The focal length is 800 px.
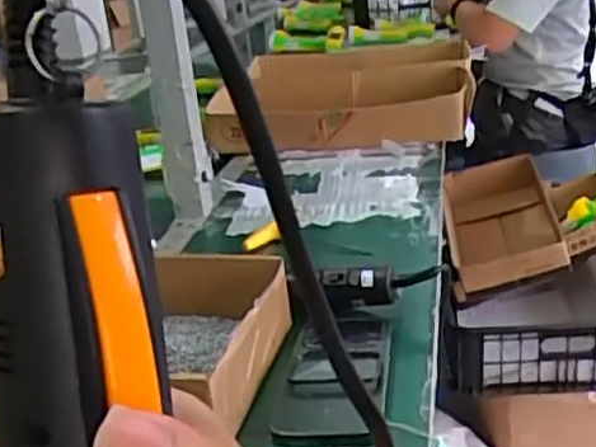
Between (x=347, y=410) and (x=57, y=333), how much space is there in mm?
435

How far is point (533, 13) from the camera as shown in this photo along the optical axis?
1.702m

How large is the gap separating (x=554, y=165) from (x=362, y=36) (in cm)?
59.2

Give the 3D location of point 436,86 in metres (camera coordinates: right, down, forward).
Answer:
(0.240, -0.236, 1.370)

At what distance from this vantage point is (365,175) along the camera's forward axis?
1100 millimetres

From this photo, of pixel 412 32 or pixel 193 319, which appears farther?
pixel 412 32

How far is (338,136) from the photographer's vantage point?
120.8cm

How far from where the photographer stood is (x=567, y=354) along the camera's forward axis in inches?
51.17

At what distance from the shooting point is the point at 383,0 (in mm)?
2231

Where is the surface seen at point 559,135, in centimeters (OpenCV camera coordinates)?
(61.8, -20.8, 185.3)

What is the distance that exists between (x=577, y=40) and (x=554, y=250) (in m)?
0.666

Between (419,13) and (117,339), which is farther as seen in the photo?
(419,13)

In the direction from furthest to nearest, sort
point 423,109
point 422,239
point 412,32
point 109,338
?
point 412,32 → point 423,109 → point 422,239 → point 109,338

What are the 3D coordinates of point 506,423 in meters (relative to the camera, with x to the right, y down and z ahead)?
(0.356, 0.342, 1.359)

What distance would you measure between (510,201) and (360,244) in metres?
0.934

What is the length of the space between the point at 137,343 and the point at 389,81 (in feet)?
4.059

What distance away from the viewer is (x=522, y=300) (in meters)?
1.591

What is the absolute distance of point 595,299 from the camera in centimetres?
160.5

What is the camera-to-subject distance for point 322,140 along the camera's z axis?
3.983ft

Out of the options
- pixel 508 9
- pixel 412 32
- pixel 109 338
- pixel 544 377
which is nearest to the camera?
pixel 109 338

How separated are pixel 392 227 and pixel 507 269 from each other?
1.896 feet

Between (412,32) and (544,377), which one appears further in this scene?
(412,32)

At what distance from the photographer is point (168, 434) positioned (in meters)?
0.171
